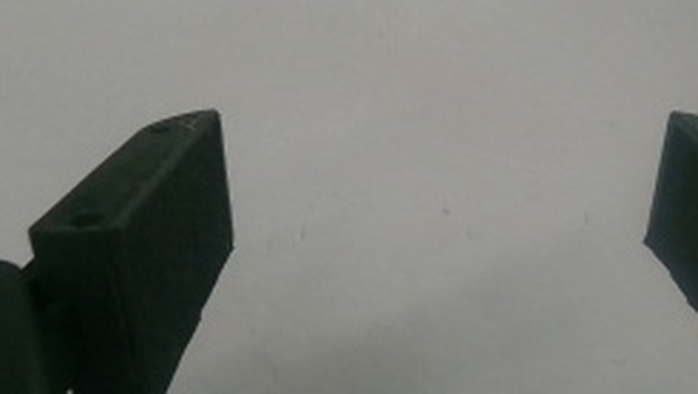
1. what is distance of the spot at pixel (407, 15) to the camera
about 24.2 centimeters
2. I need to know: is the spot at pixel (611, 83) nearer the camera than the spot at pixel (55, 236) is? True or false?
false
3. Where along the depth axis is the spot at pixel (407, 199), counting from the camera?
about 18.5 centimeters
